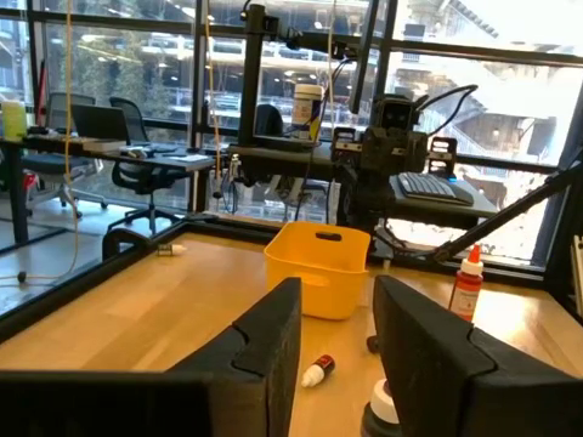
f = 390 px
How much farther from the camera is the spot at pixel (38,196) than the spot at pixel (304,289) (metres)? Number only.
2.99
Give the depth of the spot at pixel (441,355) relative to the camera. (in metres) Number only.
0.06
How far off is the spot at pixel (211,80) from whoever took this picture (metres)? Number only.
3.01
